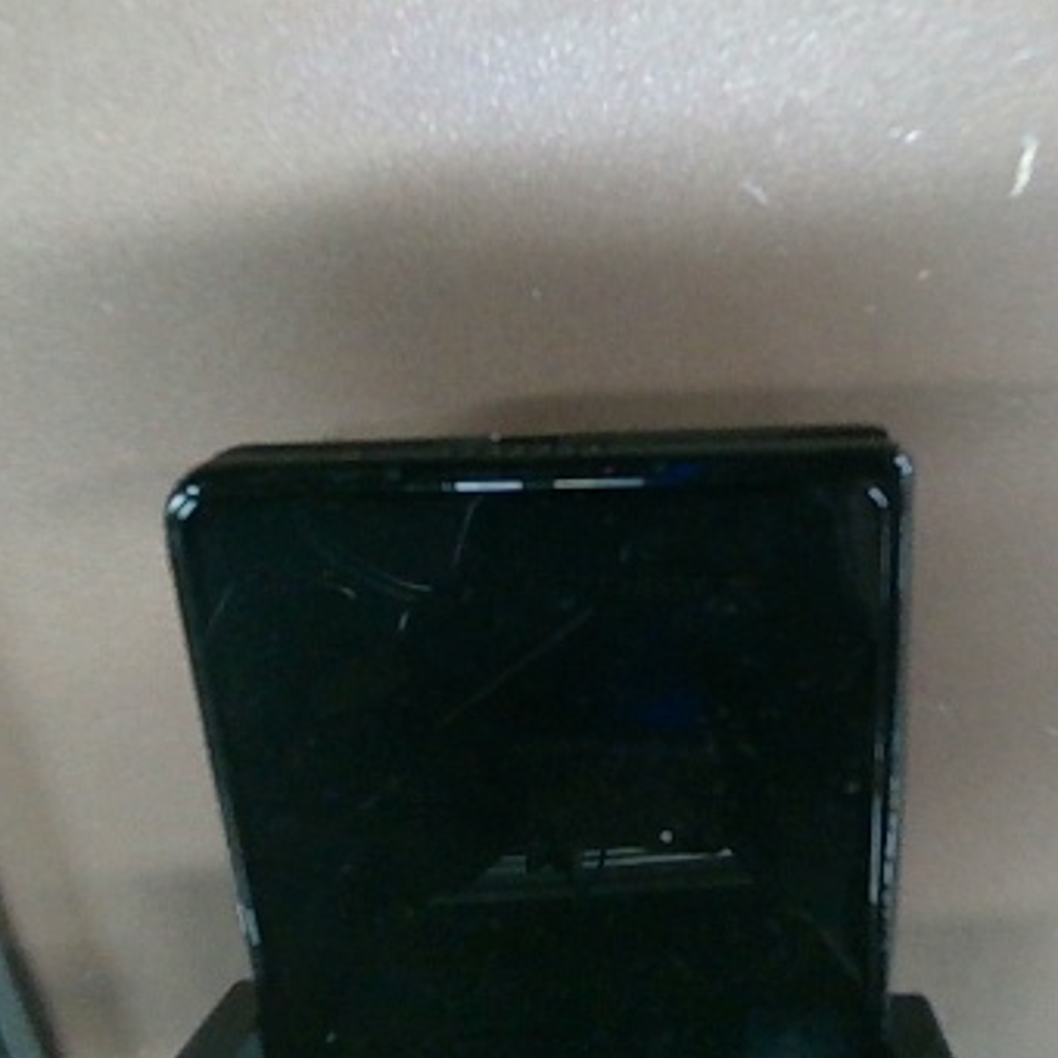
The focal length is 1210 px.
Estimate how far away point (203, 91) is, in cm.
13.0
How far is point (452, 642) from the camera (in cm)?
11.5
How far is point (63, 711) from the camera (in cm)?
15.5
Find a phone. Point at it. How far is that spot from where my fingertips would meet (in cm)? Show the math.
Where the fingertips would meet: pixel (591, 1037), depth ≈ 16.4 cm
Phone: pixel (549, 701), depth ≈ 11.8 cm
Ahead = object depth - fingertip depth = 11.8 - 16.4 = -4.6 cm
Right of the fingertips ≈ -0.1 cm
Down from the fingertips ≈ -5.0 cm
Total distance = sqrt(ahead^2 + right^2 + down^2) = sqrt((-4.6)^2 + (-0.1)^2 + (-5.0)^2) = 6.8 cm
